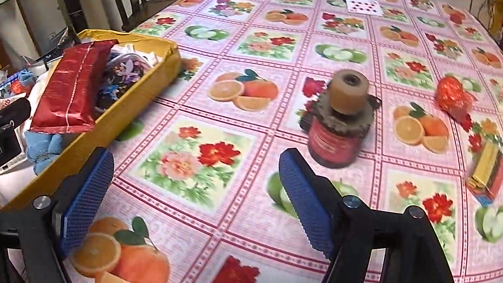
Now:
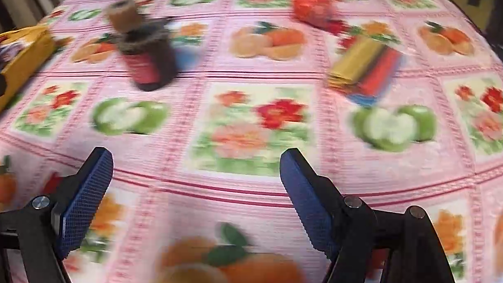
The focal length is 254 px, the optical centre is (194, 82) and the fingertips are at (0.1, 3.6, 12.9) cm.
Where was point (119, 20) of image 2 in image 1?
[350, 101]
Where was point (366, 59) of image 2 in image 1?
[492, 165]
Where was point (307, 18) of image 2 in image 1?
[449, 109]
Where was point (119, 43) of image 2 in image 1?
[329, 119]
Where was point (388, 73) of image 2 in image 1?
[501, 178]
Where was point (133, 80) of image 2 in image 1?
[311, 150]
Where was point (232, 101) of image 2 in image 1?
[407, 192]
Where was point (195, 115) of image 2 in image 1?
[378, 203]
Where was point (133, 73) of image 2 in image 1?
[323, 148]
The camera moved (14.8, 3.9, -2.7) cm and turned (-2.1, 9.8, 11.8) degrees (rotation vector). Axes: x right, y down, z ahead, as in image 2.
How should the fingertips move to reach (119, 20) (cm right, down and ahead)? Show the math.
Match in image 1: (350, 101)
Lens distortion: too large to triangulate
Depth: about 20.1 cm
Right of the camera: about -6.3 cm
Down from the camera: about -5.2 cm
Offset = (right, down, depth) - fingertips = (-6.3, -5.2, 20.1) - (0.1, 3.6, 12.9) = (-6.4, -8.8, 7.2) cm
Would closing now pinch that exact spot? no
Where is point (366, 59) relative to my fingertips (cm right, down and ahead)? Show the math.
Match in image 1: (492, 165)
Lens distortion: too large to triangulate
Depth: about 18.5 cm
Right of the camera: about 15.1 cm
Down from the camera: about -2.0 cm
Offset = (right, down, depth) - fingertips = (15.1, -2.0, 18.5) - (0.1, 3.6, 12.9) = (15.0, -5.6, 5.6) cm
Would closing now pinch that exact spot? no
